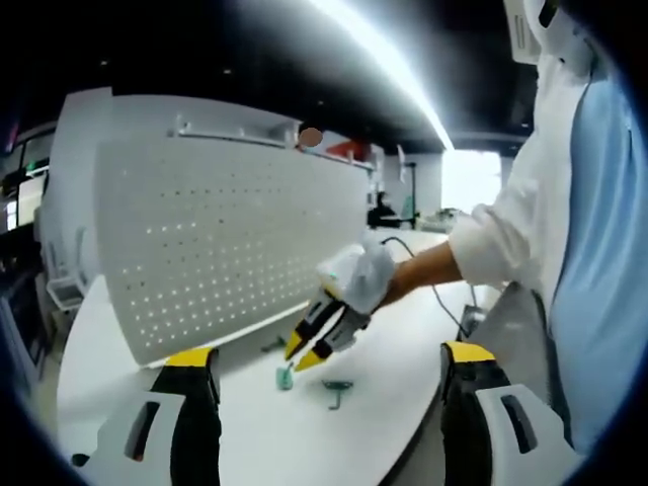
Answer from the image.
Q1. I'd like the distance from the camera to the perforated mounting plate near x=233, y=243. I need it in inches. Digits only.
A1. 14.3

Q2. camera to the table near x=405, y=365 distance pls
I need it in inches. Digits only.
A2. 12.4

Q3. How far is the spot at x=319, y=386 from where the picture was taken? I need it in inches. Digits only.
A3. 10.9

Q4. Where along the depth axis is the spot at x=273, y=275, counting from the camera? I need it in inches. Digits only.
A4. 17.7

